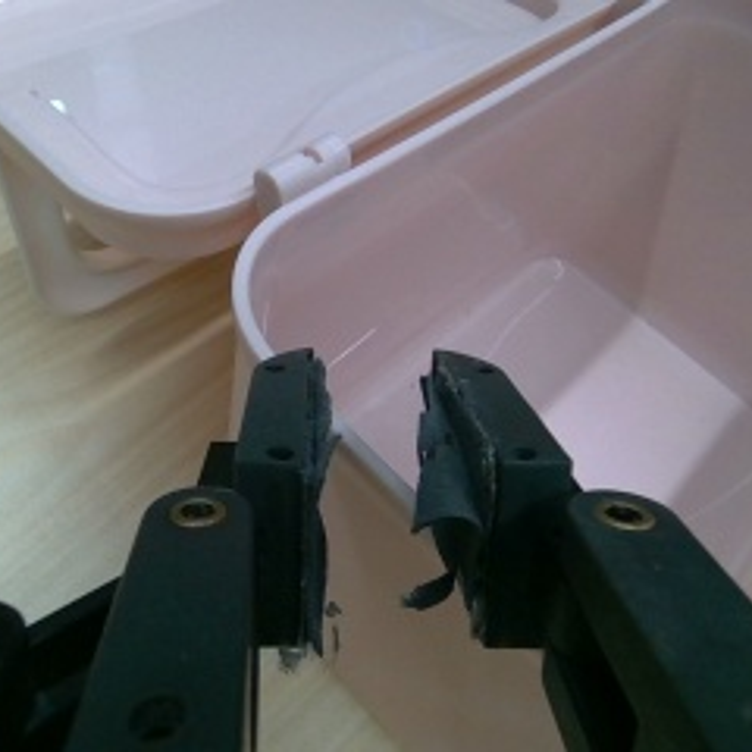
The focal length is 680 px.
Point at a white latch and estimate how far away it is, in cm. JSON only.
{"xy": [289, 177], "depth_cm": 13.2}
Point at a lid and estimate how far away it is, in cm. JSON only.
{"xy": [148, 98], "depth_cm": 19.3}
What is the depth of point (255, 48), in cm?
21.7
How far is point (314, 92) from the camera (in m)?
0.202
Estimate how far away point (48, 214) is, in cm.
19.7
